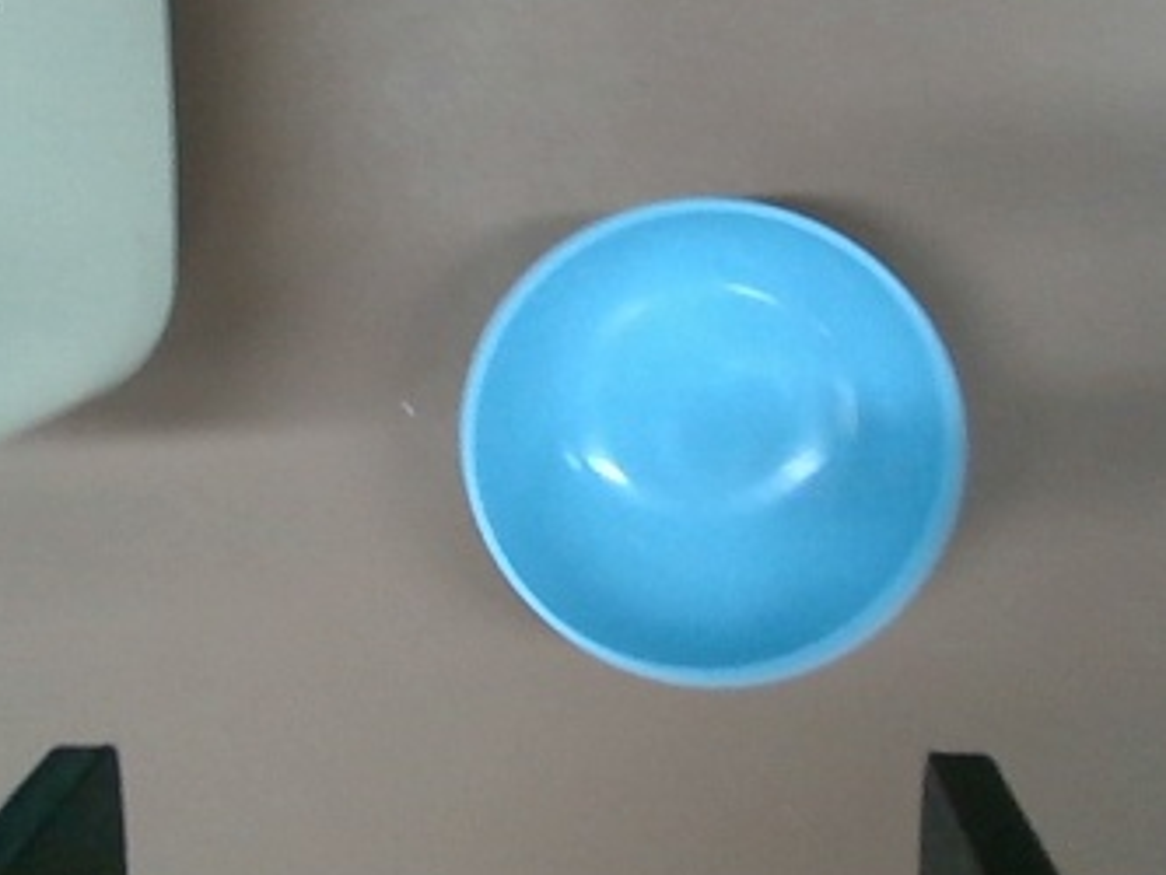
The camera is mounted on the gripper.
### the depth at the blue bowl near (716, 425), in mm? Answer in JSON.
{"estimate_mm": 402}

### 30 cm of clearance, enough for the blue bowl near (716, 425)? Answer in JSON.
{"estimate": true}

